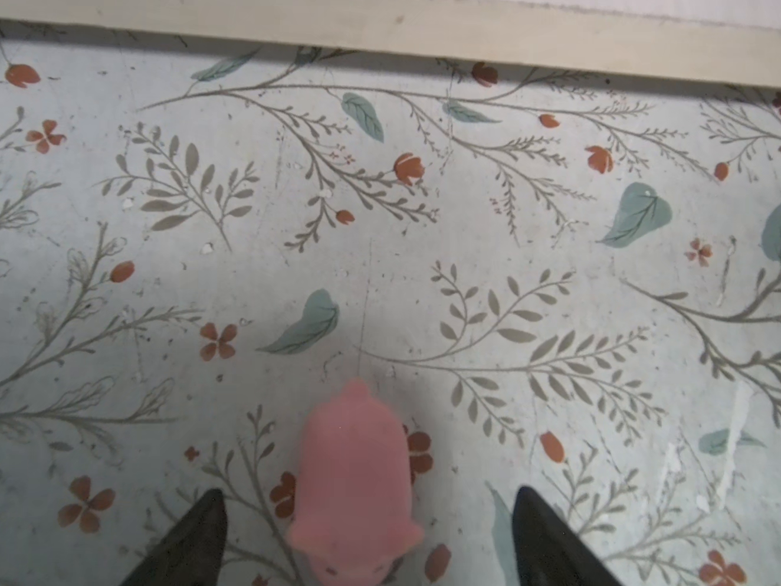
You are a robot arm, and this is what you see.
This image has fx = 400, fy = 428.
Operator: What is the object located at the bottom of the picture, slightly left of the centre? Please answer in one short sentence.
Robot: It is a pink toy pig.
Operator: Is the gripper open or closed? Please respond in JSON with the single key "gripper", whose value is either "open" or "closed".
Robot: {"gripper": "open"}
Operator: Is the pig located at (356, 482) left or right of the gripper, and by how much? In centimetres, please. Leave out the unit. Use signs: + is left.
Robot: 0.2
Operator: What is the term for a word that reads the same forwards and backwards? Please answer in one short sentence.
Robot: Such a word is called a palindrome.
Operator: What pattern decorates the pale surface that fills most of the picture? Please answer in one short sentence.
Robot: The surface bears a botanical pattern of leafy branches and small reddish-orange flowers.
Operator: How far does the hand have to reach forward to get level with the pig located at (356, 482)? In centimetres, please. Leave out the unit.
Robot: 0.6
